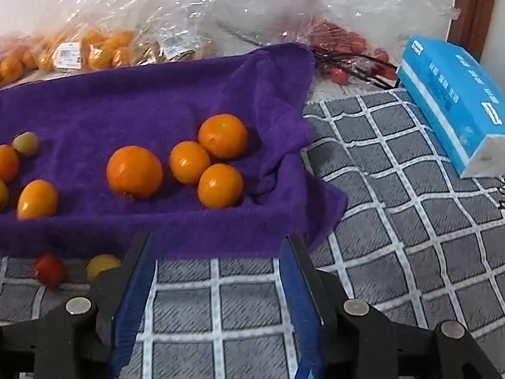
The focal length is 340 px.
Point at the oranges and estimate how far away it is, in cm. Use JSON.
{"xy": [135, 171], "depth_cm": 24.0}
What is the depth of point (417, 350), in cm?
6.1
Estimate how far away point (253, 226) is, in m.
0.210
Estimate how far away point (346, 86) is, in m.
0.365
